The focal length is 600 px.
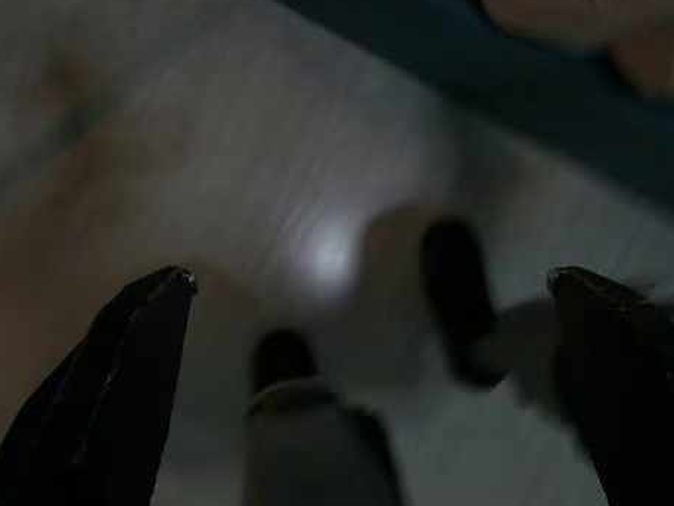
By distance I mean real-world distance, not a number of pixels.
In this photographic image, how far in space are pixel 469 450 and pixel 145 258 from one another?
40.3 centimetres

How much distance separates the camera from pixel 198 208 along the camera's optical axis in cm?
62.1

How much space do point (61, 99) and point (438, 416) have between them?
0.517 metres

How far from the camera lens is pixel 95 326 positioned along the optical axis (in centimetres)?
8.5

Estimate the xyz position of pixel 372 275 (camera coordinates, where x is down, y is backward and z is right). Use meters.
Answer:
(0.023, -0.649, 0.038)

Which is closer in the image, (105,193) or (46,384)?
(46,384)

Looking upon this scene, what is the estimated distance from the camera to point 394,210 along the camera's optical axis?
648 millimetres

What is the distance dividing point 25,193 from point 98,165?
7.6 centimetres

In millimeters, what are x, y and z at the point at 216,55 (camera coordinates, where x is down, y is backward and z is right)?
(-207, -618, -127)

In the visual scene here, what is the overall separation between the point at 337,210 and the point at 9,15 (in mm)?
390

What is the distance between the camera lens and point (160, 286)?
0.317ft

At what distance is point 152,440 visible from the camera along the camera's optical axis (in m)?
0.090

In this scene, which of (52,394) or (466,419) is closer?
(52,394)

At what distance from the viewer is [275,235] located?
635 millimetres

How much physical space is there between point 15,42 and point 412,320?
0.503 meters

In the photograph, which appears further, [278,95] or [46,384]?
[278,95]

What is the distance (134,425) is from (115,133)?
0.582 meters

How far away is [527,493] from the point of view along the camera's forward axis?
672mm

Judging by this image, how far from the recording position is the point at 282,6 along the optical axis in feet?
2.025

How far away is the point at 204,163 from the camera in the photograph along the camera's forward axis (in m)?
0.620

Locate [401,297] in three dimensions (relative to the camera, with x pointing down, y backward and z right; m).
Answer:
(0.047, -0.653, 0.070)
